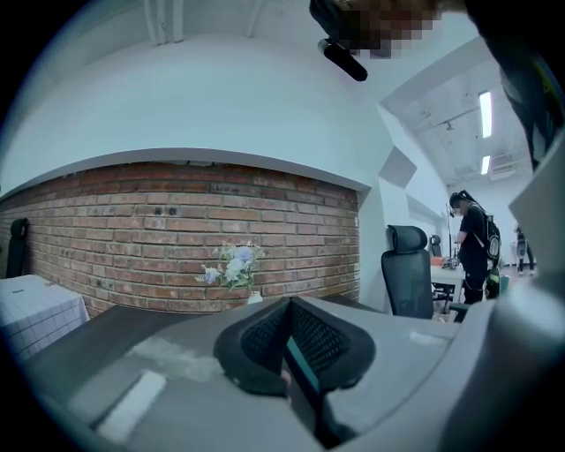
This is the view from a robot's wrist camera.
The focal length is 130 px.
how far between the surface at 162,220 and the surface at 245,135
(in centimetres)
50.3
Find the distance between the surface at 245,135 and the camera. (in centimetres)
46.6
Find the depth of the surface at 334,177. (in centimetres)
66.0
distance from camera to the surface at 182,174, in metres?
0.486
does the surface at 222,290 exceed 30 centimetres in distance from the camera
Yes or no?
yes
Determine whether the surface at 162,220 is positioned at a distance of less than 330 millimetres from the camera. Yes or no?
no
